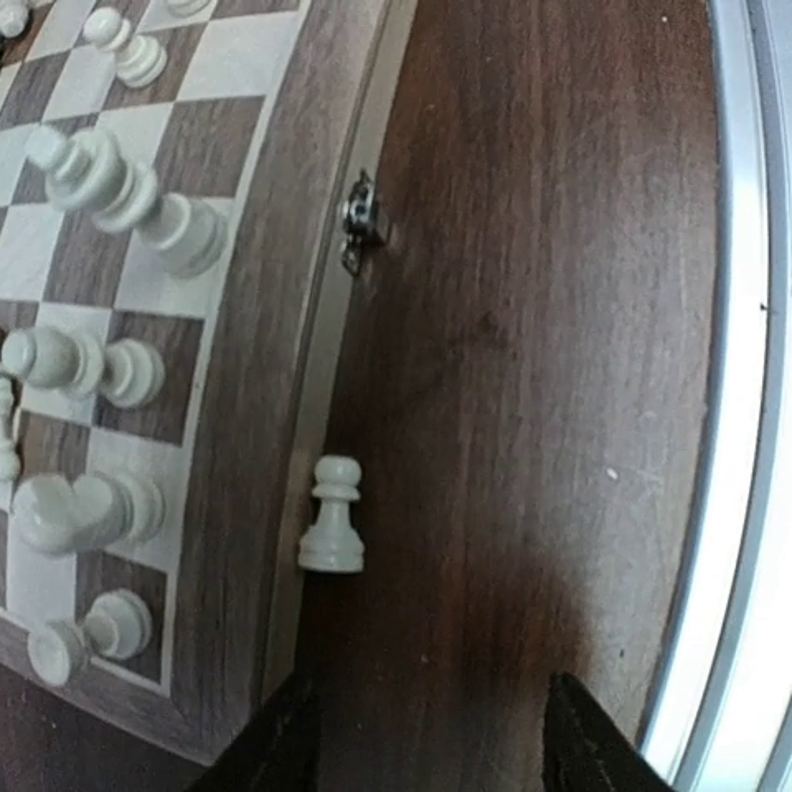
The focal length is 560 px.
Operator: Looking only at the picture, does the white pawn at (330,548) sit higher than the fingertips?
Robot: yes
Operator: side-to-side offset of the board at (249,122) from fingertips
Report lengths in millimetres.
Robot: left: 47 mm
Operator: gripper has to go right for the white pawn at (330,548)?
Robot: no
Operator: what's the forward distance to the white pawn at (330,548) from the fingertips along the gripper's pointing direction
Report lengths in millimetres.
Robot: roughly 39 mm
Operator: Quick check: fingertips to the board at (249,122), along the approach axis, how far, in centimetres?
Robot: roughly 8.0 cm
